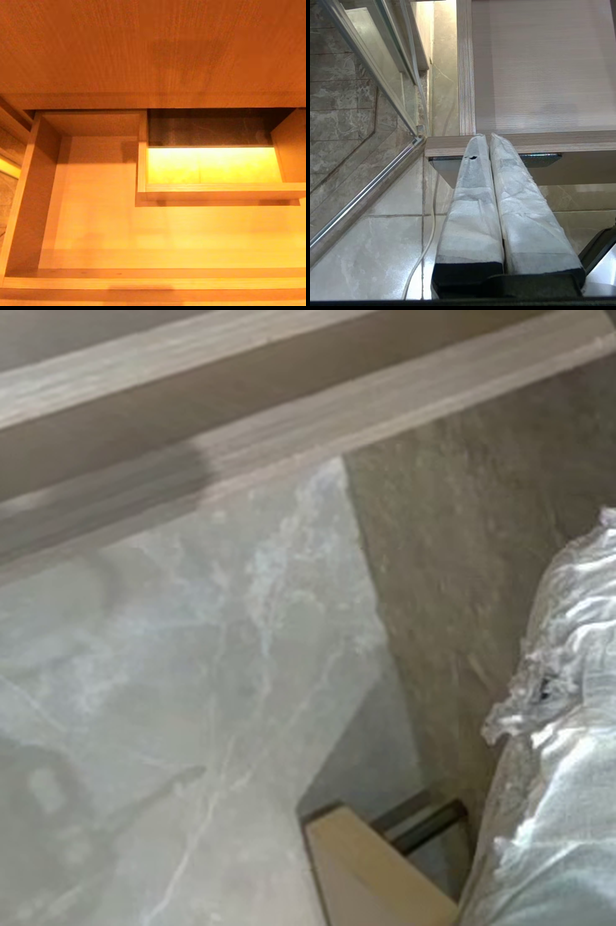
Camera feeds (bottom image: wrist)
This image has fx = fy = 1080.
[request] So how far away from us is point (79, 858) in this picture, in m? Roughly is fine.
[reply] 0.90m
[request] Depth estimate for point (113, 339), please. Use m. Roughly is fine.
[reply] 0.41m
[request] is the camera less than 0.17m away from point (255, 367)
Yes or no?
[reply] no
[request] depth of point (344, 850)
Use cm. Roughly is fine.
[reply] 95cm
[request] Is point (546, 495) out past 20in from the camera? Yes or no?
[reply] yes
